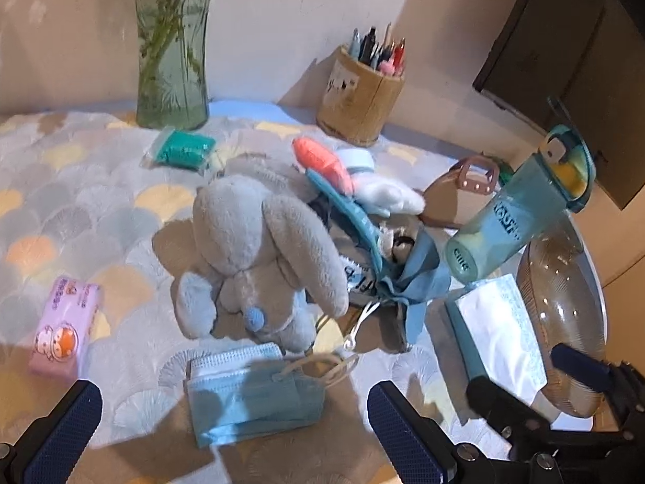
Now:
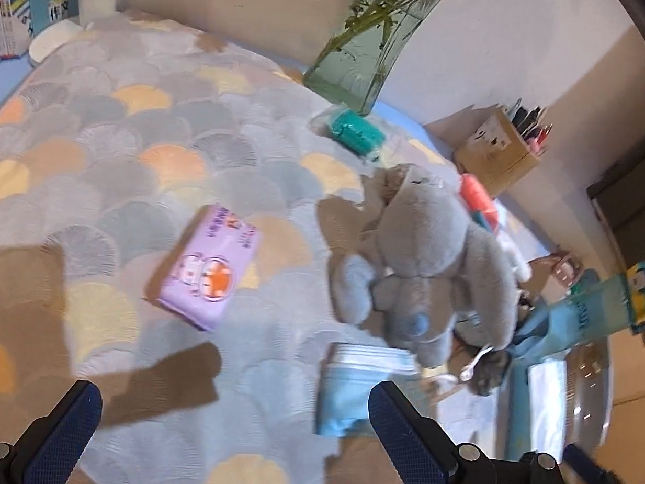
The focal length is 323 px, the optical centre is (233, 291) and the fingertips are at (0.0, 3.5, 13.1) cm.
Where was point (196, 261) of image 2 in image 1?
[47, 333]
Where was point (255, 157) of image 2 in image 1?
[90, 220]
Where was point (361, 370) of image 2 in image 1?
[216, 378]
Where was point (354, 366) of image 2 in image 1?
[208, 377]
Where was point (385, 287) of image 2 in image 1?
[226, 291]
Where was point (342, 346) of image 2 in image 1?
[197, 361]
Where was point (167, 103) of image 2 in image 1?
[19, 201]
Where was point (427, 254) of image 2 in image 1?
[231, 248]
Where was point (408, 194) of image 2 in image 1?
[197, 200]
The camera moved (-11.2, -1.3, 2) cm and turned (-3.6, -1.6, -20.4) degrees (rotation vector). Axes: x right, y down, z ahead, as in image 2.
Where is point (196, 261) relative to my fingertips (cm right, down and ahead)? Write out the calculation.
Same point in image 1: (47, 333)
Lens distortion: too large to triangulate
Estimated depth ≈ 20.0 cm
Right of the camera = (x − centre x) × depth / focal length = (196 − 233) × 20.0 / 323 = -2.3 cm
Down from the camera = (y − centre y) × depth / focal length = (261 − 291) × 20.0 / 323 = -1.9 cm
From the fingertips = (right, down, depth) − fingertips = (-2.3, -1.9, 20.0) − (0.0, 3.5, 13.1) = (-2.3, -5.4, 6.9) cm
Is that point where the fingertips would close? no
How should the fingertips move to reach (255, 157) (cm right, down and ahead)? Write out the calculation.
Same point in image 1: (90, 220)
Lens distortion: too large to triangulate
Estimated depth ≈ 26.4 cm
Right of the camera ≈ 1.8 cm
Down from the camera ≈ -11.6 cm
From the fingertips = (right, down, depth) − fingertips = (1.8, -11.6, 26.4) − (0.0, 3.5, 13.1) = (1.8, -15.1, 13.3) cm
Is that point where the fingertips would close? no
